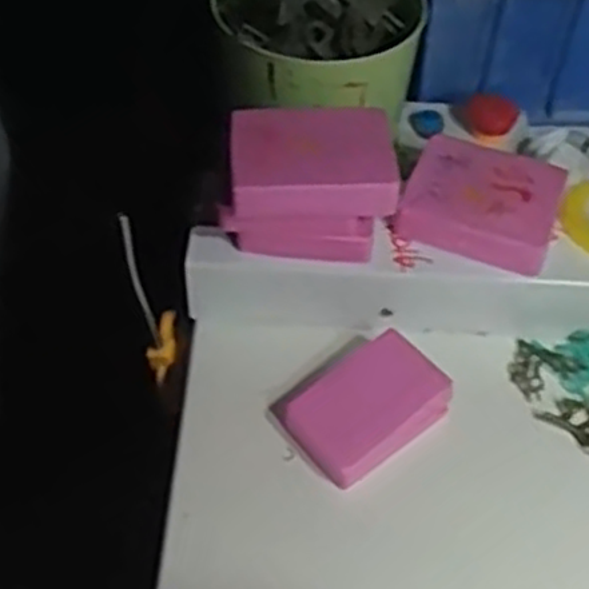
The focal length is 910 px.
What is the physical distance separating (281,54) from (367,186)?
9.2 cm

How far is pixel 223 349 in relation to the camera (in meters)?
0.470

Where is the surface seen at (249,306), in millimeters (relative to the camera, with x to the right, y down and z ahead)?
(-24, 6, 482)

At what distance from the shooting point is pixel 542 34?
0.553 metres

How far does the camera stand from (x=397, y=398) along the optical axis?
0.426 meters

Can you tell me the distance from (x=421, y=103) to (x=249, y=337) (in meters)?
0.198

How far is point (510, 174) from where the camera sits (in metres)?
0.476

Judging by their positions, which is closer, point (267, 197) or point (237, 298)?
point (267, 197)

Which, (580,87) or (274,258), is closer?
(274,258)

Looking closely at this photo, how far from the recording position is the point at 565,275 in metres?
0.463

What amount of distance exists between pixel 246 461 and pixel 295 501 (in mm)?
29

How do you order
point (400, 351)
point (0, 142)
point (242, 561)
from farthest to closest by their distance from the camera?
point (0, 142), point (400, 351), point (242, 561)

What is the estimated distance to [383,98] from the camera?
48.3cm

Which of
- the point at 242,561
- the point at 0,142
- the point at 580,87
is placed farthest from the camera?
the point at 0,142

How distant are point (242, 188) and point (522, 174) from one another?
159 mm

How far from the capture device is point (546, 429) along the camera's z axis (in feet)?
1.470

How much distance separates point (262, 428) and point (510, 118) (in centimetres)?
24.0

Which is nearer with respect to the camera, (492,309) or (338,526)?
(338,526)

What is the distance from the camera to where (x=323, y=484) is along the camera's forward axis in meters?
0.431

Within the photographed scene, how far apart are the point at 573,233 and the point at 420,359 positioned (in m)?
0.114

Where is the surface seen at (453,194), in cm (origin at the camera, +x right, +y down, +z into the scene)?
(8.2, -5.1, 46.3)

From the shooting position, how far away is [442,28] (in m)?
0.543

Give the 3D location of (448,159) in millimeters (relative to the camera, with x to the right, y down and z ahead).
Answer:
(83, -73, 485)
